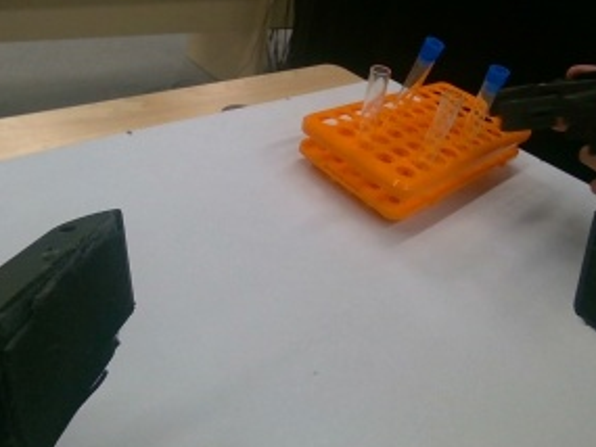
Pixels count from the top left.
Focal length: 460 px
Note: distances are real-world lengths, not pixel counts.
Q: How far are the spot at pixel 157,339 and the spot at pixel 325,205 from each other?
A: roughly 18.4 centimetres
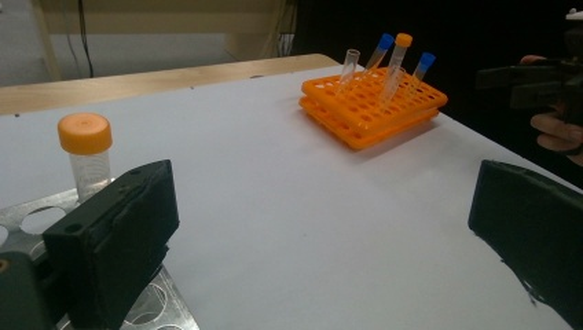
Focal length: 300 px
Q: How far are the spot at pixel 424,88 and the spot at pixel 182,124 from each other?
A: roughly 39.7 centimetres
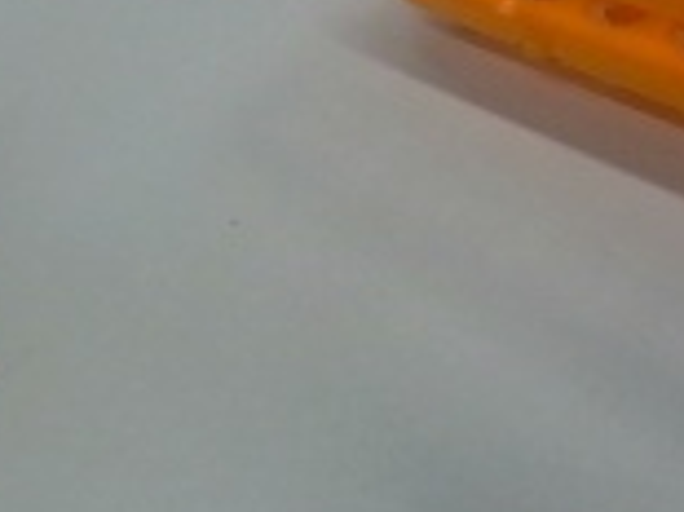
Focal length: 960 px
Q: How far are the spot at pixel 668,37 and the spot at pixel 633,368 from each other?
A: roughly 7.6 centimetres
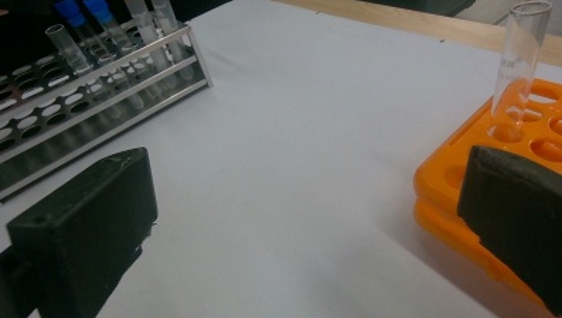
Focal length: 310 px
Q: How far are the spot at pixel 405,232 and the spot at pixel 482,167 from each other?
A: roughly 13.1 centimetres
